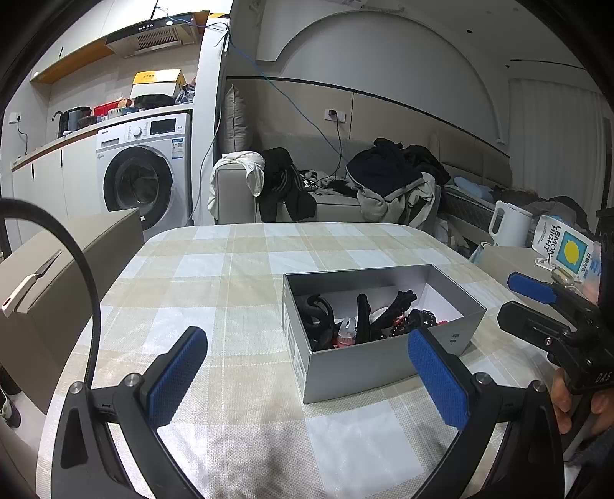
For this image, determine the depth of the spot at <167, 294>. (Unit: inches) Leave out the unit.
11
distance from camera to the spot at <271, 283>, in inches? Leave out the unit.
13
Need depth of the spot at <322, 270> from the camera. (Unit: inches) Leave out the unit.
14
What is the Euclidean distance between the spot at <441, 397> and the spot at <271, 283>, in inches? Leave out the unit.
11
Please report the distance between the lens and the spot at <300, 390>. (Unit: inches) Leave out the unit.
7
